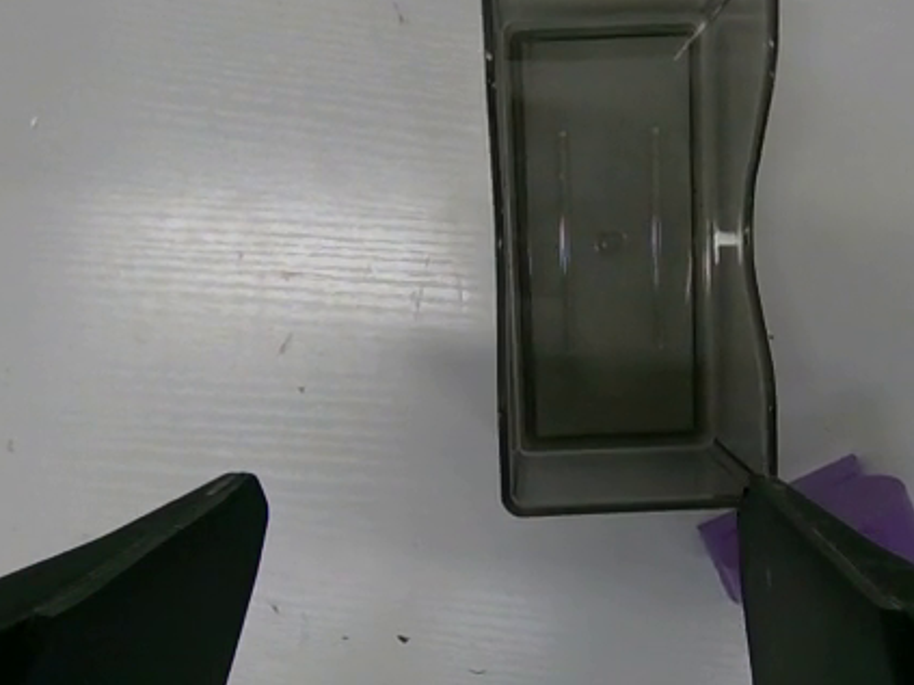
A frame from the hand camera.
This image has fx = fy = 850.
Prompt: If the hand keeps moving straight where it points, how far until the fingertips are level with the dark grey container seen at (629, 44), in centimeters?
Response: About 19.7 centimeters.

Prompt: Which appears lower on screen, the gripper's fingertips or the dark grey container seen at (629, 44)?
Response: The gripper's fingertips are lower in the picture.

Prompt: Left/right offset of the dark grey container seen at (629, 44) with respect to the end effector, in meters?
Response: It comes to 0.045 meters right.

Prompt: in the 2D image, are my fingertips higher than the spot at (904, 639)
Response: Yes.

